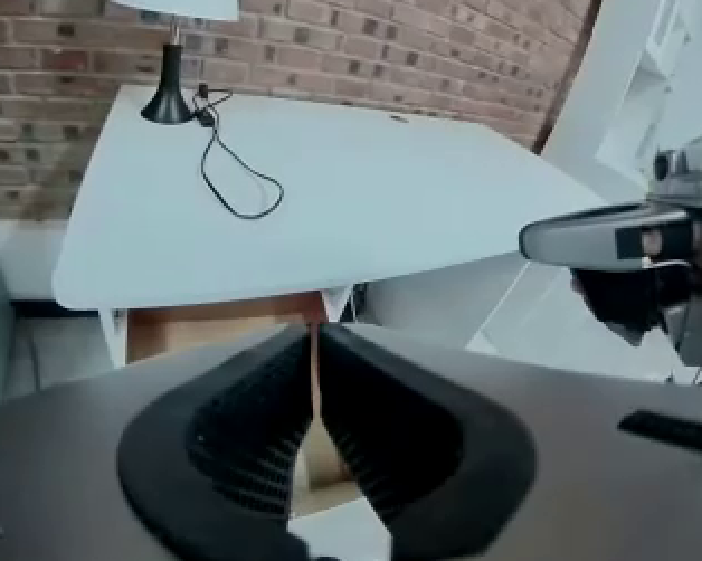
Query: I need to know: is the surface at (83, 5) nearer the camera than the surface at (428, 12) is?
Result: yes
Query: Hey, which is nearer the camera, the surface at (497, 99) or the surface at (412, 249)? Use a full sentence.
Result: Comparing the surface at (497, 99) and the surface at (412, 249), the smaller distance from the camera belongs to the surface at (412, 249).
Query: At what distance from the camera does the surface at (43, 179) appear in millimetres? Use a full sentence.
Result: The camera sees the surface at (43, 179) at a depth of 617 mm.
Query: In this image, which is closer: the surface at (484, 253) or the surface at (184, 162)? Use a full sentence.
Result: The surface at (484, 253) and the surface at (184, 162) differ in depth, and the closer of them is the surface at (184, 162).
